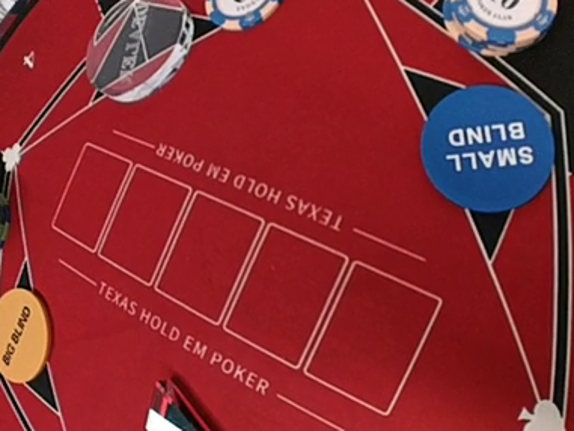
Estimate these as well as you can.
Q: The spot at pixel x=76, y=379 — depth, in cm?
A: about 22.3 centimetres
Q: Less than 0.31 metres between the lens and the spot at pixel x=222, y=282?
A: yes
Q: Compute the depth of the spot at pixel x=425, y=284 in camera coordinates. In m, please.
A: about 0.176 metres
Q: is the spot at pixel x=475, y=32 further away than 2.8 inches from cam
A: yes
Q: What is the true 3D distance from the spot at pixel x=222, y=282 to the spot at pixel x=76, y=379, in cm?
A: about 9.1 centimetres
